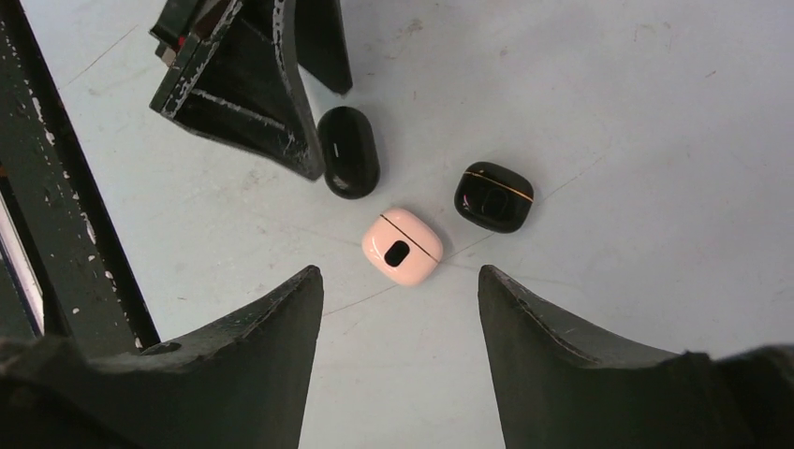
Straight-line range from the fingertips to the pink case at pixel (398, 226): 5 in.
